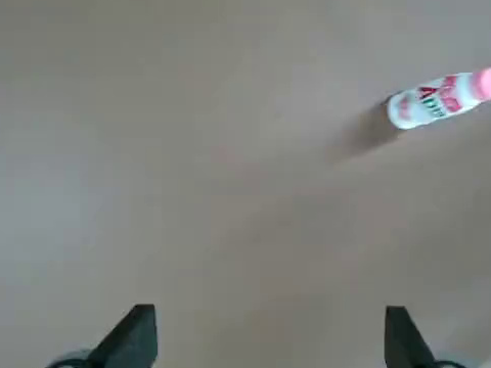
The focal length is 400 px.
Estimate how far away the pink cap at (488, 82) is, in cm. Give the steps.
True span ~ 4.0 cm
Edges: (488, 67), (488, 99)
Apparent span = 99 - 67 = 32 px
Depth = focal length * true span / apparent span = 400 * 4.0 / 32 = 50.0 cm
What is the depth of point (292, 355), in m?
0.624
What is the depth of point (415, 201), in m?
0.699
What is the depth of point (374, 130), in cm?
67.5
